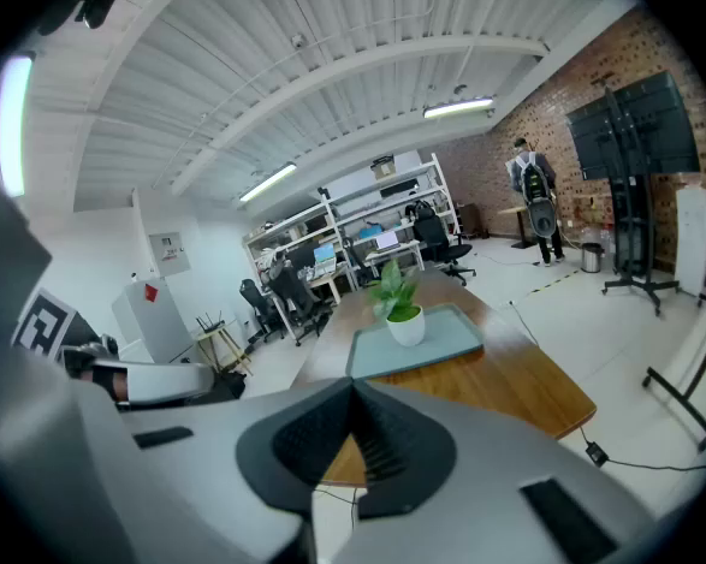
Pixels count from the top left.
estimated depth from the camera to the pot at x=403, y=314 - 445 mm
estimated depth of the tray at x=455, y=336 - 421 mm
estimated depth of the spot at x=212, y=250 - 2611 mm
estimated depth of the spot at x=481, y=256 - 3071 mm
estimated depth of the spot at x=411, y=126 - 2751 mm
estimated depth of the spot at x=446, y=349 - 392 mm
